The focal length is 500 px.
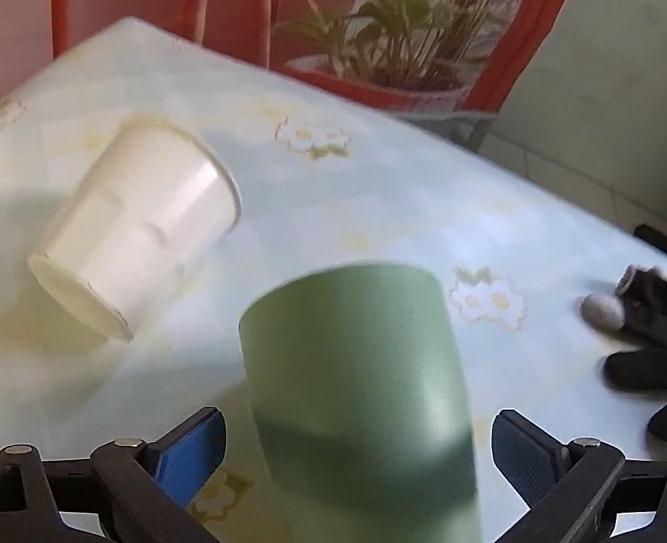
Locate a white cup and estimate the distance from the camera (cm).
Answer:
[138, 232], 15.7 cm

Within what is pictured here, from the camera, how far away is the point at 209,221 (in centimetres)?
17.9

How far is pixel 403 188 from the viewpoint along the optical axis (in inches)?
11.01

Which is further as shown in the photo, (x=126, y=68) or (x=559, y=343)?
(x=126, y=68)

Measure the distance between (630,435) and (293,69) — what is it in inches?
26.62

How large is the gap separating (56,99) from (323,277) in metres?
0.232

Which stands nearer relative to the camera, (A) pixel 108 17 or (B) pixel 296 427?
(B) pixel 296 427

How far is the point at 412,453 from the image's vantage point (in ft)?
0.393

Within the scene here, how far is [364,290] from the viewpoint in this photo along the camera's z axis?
13.6cm

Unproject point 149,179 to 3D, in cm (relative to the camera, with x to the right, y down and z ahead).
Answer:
(-6.3, -3.2, 16.3)

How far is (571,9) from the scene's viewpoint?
93.1cm

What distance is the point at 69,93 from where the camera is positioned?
265 mm

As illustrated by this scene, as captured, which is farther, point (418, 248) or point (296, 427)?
point (418, 248)

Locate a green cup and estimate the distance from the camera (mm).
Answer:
(359, 395), 125 mm

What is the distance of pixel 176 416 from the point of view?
17.2 cm

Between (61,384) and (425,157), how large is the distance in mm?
238

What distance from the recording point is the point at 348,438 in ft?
0.400

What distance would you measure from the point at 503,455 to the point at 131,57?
32.4cm

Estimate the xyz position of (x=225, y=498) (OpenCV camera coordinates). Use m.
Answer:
(-0.038, 0.078, 0.158)
